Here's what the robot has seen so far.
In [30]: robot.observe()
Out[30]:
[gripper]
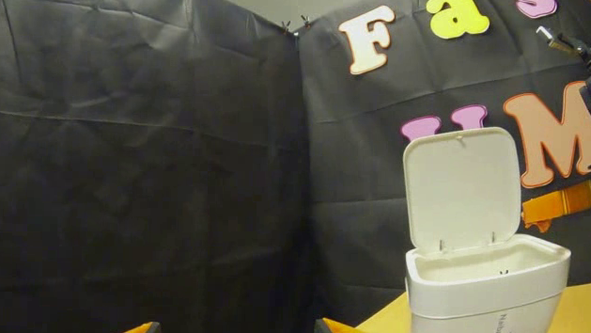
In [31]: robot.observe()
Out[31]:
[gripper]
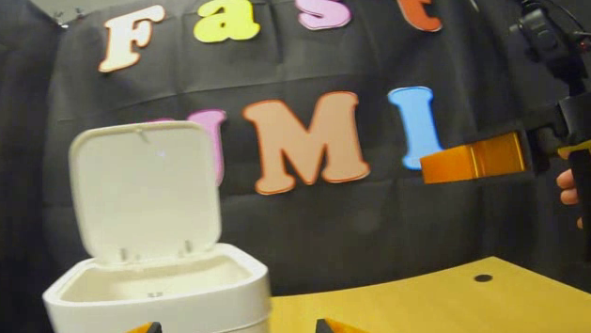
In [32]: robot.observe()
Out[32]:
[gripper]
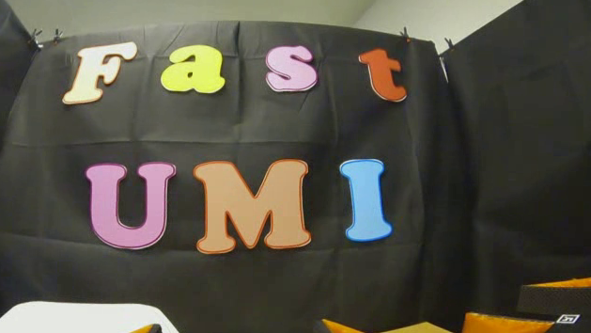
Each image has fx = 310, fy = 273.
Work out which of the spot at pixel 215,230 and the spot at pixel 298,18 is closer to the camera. the spot at pixel 215,230
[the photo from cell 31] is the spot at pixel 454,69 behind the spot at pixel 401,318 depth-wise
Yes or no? yes
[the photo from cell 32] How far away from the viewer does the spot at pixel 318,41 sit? 108.1 cm
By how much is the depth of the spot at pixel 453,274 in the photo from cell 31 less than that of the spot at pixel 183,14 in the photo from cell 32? 135.7 cm
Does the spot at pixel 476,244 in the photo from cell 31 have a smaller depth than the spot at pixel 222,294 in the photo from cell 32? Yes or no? no
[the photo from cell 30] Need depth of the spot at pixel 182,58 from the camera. 73.8 cm
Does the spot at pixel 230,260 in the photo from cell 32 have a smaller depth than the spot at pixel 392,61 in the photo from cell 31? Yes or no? yes
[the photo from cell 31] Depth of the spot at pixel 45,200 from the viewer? 78.9 cm
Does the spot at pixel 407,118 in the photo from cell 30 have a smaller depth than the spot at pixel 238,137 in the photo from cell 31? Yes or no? no
